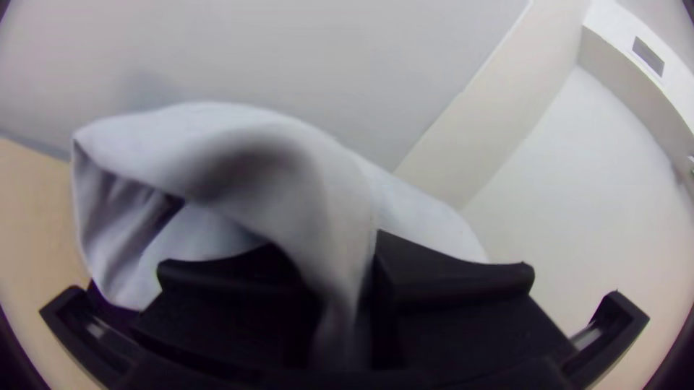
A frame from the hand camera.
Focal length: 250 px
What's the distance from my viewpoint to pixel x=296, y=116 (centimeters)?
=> Depth: 36.4 cm.
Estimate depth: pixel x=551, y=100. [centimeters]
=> Roughly 99.5 cm from the viewpoint.
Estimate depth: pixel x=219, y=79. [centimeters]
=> It's about 26.2 cm away.
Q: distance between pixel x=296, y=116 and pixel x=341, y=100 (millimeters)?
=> It's about 78 mm.
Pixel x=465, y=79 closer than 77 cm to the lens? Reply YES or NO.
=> YES
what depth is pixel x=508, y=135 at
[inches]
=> It's roughly 36.5 in from the lens.
